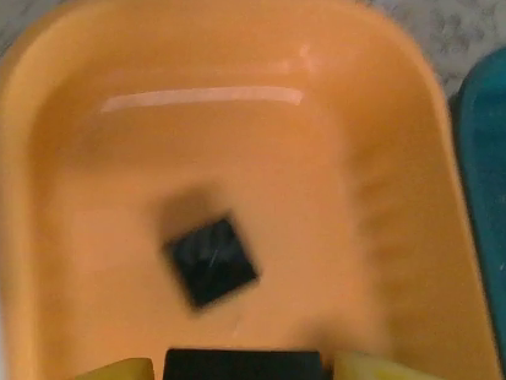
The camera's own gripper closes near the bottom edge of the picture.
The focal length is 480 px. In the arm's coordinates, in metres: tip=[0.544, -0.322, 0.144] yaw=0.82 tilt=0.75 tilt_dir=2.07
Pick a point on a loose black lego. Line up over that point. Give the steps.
Loose black lego: pixel (210, 261)
Going straight down, the gripper lands at: (244, 378)
Gap right in the image ≈ 0.015 m, ignoring height (the point only appears left of the landing spot because of the viewpoint)
Gap up in the image ≈ 0.036 m
Image right, in the arm's axes = (cos(yaw), sin(yaw)) = (cos(0.82), sin(0.82)) = (0.682, 0.731)
Image up, in the arm's axes = (-sin(yaw), cos(yaw)) = (-0.731, 0.682)
Move = gap right × image right + gap up × image up = 0.015 × (0.682, 0.731) + 0.036 × (-0.731, 0.682) = (-0.016, 0.036) m
New position = tip + move = (0.544, -0.322) + (-0.016, 0.036) = (0.528, -0.286) m
Distance to move = √((-0.016)² + 0.036²) = 0.039 m
Already lined up (within 0.02 m)? 0.039 ≥ 0.02, so no
